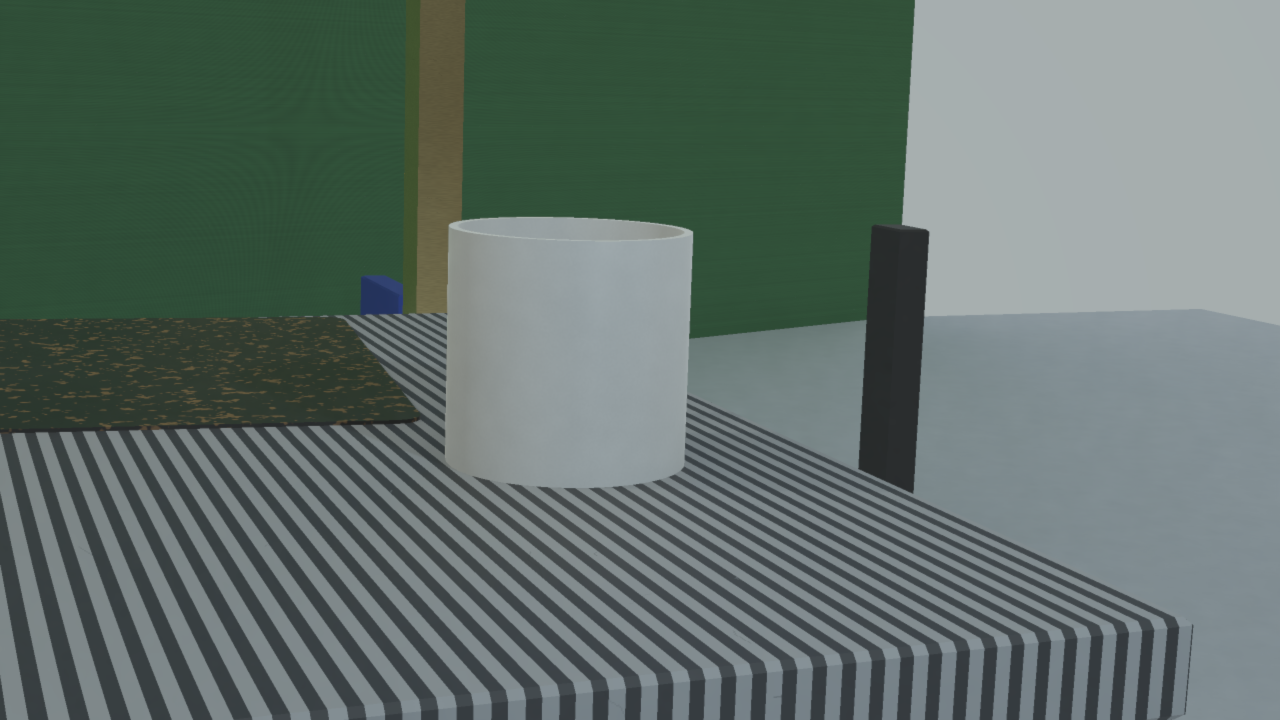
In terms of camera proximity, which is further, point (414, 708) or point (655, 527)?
point (655, 527)

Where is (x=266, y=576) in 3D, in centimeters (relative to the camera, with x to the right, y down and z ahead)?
(-10.0, 5.8, 47.2)

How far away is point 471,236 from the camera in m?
0.582

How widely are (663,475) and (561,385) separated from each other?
51 mm

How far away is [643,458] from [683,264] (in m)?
0.067

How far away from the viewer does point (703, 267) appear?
545.7 cm

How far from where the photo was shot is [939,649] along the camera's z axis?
0.435 meters

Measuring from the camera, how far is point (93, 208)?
4.120 m

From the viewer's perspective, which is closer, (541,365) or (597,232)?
(541,365)

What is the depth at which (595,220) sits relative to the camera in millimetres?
647

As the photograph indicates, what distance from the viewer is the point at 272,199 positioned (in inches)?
174.33

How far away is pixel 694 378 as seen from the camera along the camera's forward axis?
477.8 cm

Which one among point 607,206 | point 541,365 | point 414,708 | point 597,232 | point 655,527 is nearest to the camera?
point 414,708

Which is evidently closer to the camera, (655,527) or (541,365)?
(655,527)

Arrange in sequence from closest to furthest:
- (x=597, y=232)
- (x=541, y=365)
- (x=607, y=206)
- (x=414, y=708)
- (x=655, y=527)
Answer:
(x=414, y=708), (x=655, y=527), (x=541, y=365), (x=597, y=232), (x=607, y=206)

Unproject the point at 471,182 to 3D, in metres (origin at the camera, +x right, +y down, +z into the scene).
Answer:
(-0.460, -0.485, 4.826)

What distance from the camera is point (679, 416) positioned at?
60.5 centimetres

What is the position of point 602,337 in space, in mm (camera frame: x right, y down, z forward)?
(-12, -7, 575)

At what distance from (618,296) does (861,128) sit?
5374 mm

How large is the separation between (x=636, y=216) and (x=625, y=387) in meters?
4.683

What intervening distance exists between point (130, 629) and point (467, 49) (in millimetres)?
4433

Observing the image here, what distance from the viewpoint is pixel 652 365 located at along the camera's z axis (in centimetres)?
58.6

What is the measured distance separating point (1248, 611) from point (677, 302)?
2487 mm
